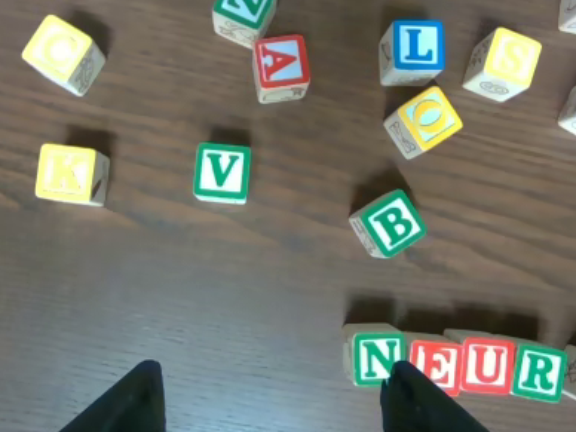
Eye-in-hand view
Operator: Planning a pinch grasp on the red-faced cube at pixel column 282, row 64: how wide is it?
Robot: 1.2 in
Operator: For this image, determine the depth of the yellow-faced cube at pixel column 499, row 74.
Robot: 11.2 in
